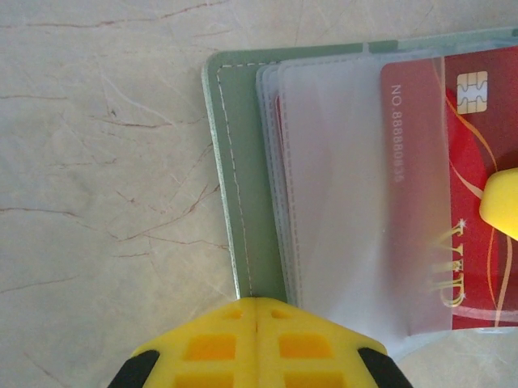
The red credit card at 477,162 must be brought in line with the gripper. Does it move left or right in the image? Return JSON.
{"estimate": "left"}
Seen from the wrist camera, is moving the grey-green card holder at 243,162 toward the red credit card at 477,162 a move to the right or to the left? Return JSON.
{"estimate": "right"}
